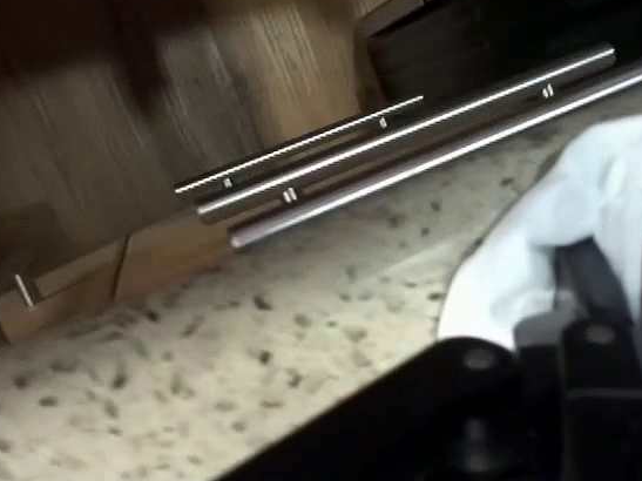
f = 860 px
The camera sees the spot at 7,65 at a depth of 96.2 centimeters.
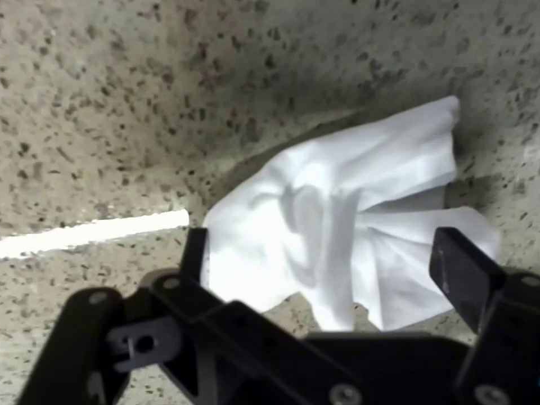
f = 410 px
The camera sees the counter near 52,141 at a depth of 14.2 centimeters.
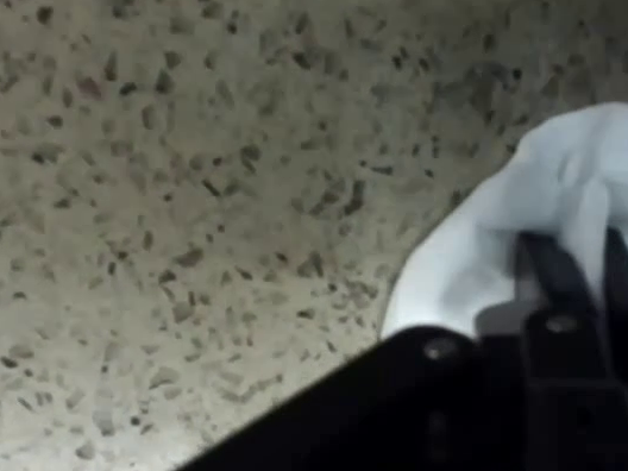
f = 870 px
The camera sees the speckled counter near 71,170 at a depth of 16.5 centimeters.
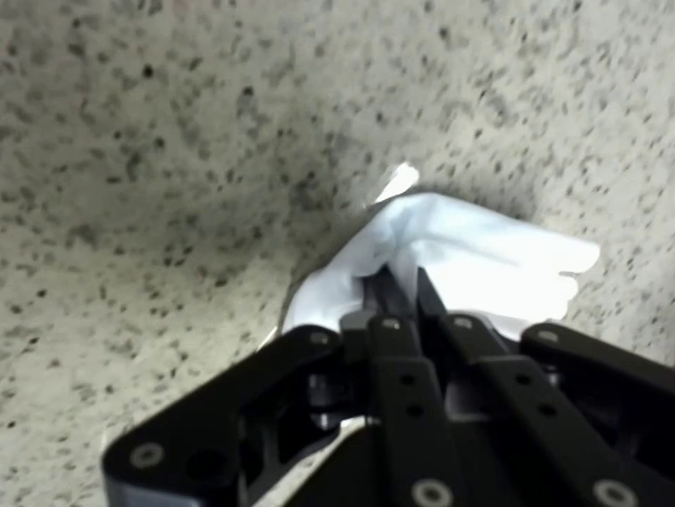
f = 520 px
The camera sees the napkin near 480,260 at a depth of 17.0 centimeters.
